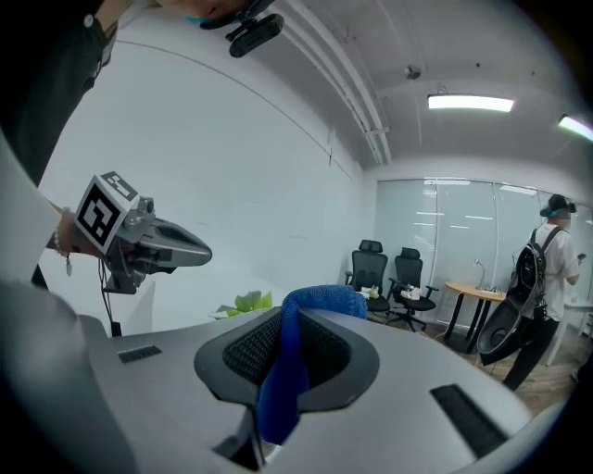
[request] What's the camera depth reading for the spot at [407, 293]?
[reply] 5.4ft
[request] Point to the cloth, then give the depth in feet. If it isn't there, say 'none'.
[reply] [319, 299], 0.3ft
